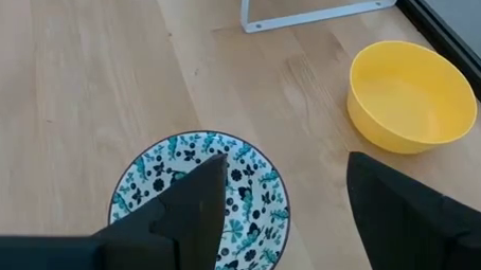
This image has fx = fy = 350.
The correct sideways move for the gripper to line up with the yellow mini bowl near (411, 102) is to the right.
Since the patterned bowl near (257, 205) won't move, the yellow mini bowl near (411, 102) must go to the left in the image to meet it.
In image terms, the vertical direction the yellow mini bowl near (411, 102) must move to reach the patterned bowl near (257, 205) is down.
